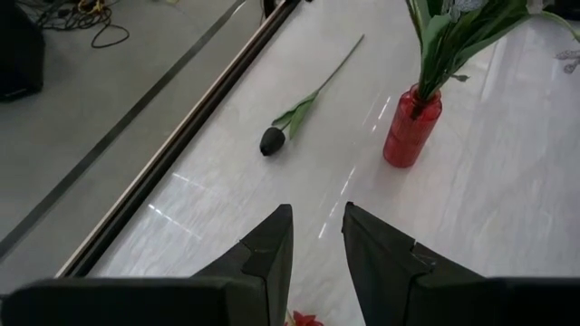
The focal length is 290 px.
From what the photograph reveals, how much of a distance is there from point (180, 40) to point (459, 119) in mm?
2063

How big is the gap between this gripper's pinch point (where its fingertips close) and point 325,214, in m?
0.32

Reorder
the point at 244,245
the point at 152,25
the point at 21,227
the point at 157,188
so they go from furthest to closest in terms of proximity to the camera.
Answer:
the point at 152,25 > the point at 21,227 > the point at 157,188 > the point at 244,245

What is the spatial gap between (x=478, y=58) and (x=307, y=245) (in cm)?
46.7

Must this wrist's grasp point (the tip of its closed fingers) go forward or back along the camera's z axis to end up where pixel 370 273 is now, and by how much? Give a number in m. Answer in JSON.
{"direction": "back", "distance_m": 0.031}

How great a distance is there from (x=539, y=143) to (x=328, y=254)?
0.36 meters

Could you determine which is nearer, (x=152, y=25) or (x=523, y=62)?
(x=523, y=62)

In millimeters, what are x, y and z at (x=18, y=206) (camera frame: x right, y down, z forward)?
(-1436, 215, 1523)

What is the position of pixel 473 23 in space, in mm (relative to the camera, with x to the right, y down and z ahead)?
(138, -109, 222)

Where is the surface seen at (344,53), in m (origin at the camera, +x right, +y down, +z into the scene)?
(0.102, -0.219, 0.573)

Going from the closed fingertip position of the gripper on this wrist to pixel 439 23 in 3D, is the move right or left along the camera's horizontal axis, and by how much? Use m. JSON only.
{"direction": "right", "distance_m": 0.104}

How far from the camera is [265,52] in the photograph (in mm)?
595

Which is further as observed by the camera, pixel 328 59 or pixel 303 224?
pixel 328 59

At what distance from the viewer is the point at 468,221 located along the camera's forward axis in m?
0.39

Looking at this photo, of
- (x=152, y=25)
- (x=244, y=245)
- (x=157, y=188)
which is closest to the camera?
(x=244, y=245)

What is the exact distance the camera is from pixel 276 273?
0.229ft

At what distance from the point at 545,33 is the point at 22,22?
288.4 cm

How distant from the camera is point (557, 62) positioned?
1.691ft

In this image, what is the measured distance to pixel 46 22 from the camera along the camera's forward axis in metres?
2.32

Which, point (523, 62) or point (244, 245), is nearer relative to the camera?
point (244, 245)

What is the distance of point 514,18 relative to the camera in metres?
0.21

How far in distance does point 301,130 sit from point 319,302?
264 mm

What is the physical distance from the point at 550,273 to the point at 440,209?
0.14 m

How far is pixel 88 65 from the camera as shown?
2016 mm

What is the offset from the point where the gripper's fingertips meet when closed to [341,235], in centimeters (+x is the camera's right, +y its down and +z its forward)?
(5.6, 7.7, 29.2)

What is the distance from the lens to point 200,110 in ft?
1.70

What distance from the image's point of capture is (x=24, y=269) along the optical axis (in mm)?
1358
